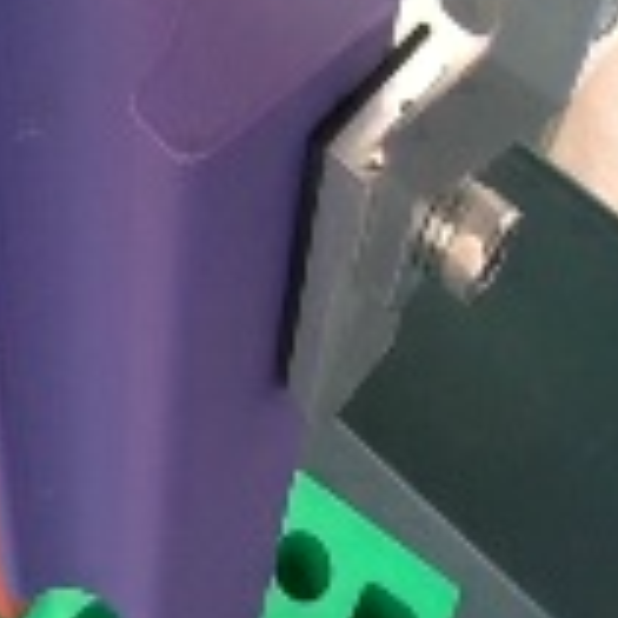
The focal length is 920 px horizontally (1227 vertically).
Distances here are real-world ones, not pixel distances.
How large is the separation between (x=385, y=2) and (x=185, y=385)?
0.04 meters

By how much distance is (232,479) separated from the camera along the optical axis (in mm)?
151

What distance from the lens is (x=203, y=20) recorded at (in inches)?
4.27

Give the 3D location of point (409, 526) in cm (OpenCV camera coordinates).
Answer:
(5.0, 8.5, 49.0)

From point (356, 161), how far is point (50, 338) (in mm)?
80

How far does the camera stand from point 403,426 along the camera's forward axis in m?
0.49

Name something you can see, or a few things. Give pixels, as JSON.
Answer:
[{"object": "upright purple elongated arch block", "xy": [132, 273]}]

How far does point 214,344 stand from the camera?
12.4 cm

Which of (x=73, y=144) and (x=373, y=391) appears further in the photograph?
(x=373, y=391)

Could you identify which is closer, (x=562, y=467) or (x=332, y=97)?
(x=332, y=97)

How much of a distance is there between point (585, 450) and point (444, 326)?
0.07 meters

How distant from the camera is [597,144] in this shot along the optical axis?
0.49m

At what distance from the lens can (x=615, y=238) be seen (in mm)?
407

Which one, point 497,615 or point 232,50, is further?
point 497,615

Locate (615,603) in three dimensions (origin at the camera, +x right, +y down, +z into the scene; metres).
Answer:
(0.141, 0.105, 0.460)

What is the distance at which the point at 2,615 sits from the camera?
0.36 m

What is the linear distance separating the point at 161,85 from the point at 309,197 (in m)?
0.02

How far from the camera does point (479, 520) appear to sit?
1.594 feet
